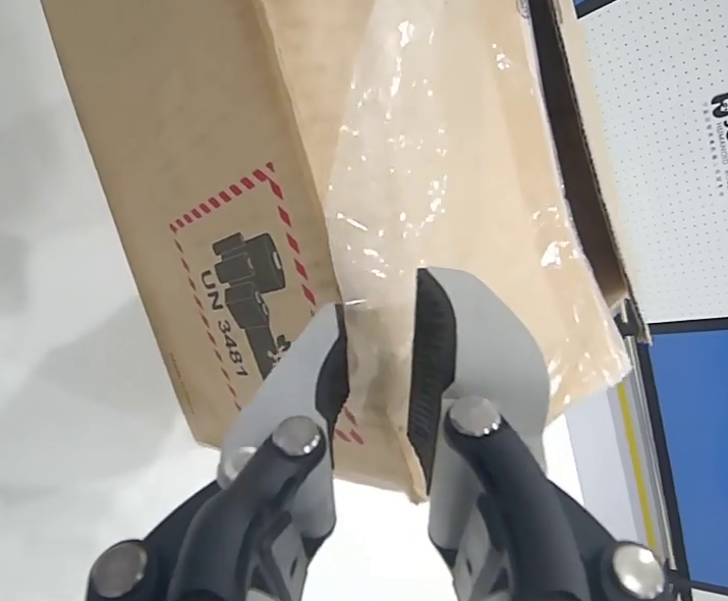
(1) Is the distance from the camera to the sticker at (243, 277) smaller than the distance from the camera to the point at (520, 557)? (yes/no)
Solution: No.
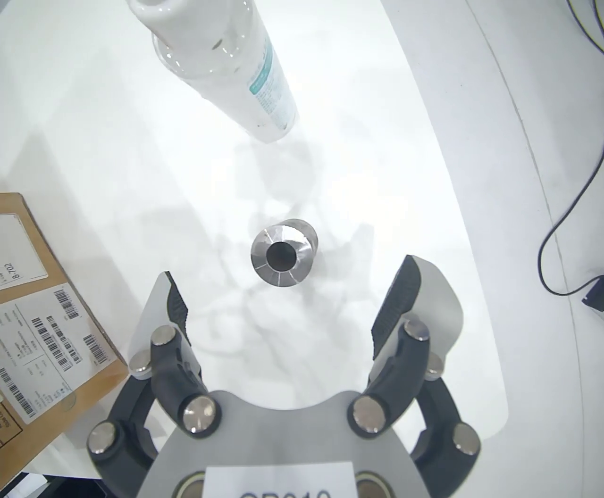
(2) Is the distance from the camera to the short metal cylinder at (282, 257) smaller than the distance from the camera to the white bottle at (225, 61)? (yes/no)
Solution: No.
